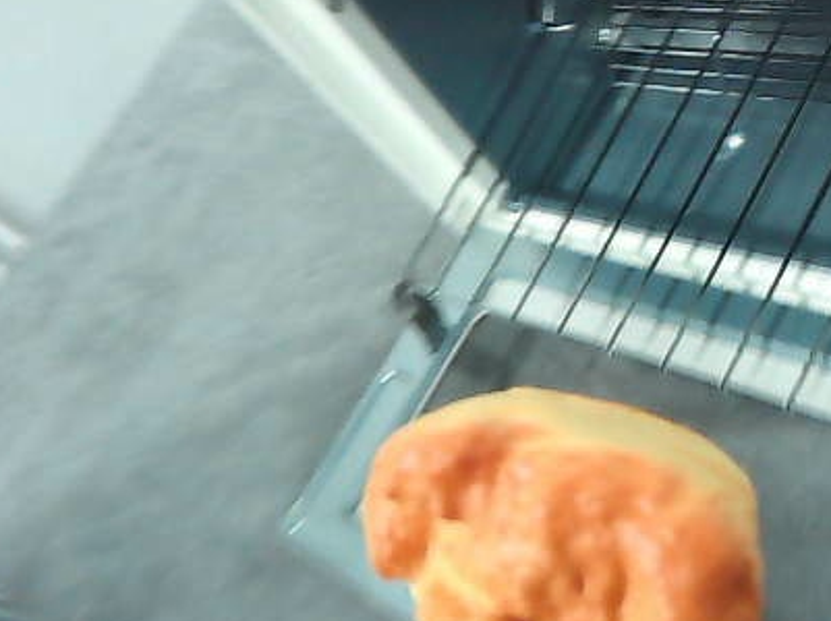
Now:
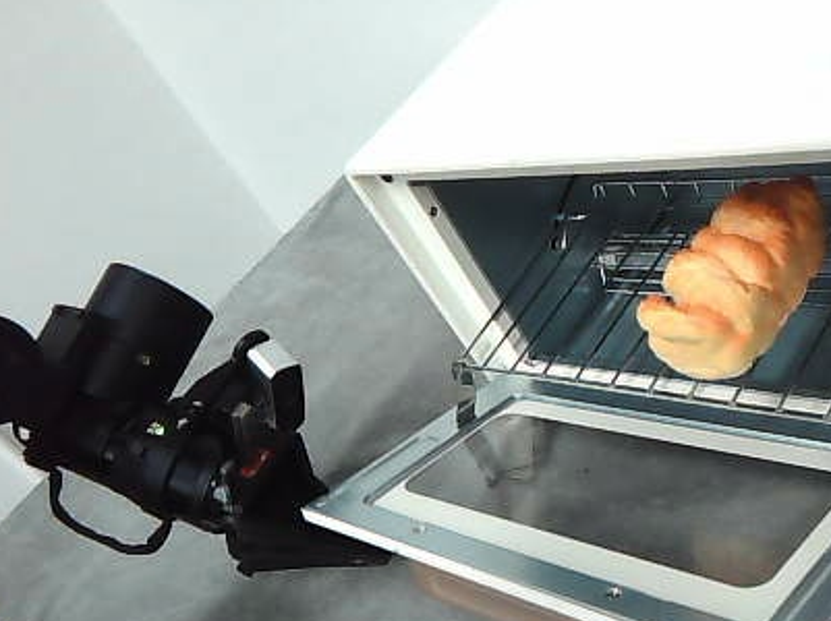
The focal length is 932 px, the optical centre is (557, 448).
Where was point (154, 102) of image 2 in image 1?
out of view
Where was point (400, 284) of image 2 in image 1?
hidden
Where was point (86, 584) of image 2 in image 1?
[14, 476]
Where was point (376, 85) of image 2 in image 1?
out of view
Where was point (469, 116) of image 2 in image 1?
out of view
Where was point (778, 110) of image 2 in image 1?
out of view
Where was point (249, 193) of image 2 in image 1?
out of view
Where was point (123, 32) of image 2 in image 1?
out of view
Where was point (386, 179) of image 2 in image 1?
out of view
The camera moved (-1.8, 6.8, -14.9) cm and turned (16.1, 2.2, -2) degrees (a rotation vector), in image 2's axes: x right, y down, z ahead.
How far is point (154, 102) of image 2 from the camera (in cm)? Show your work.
Same point in image 1: out of view, so can't triangulate
Depth ≈ 150.5 cm
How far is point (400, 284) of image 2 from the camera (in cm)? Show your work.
Same point in image 1: hidden, so can't triangulate
Depth ≈ 81.8 cm
